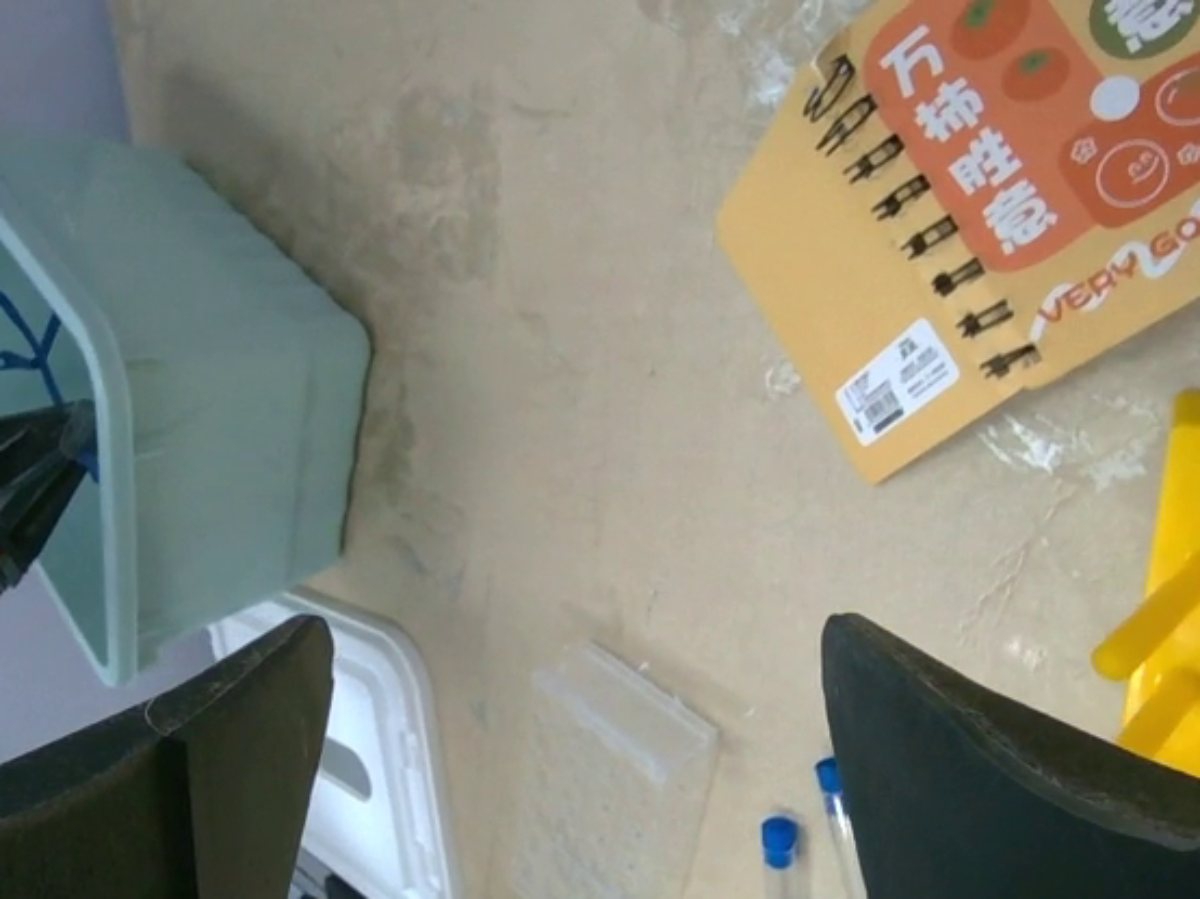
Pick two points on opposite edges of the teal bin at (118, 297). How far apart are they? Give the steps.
Physical span ≈ 27.9 cm
Edges: (23, 135), (280, 590)
Span in the image = √((280 - 23)² + (590 - 135)²) = 523 px
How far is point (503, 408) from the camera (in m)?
0.43
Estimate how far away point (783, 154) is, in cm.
27.3
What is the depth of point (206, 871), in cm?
10.0
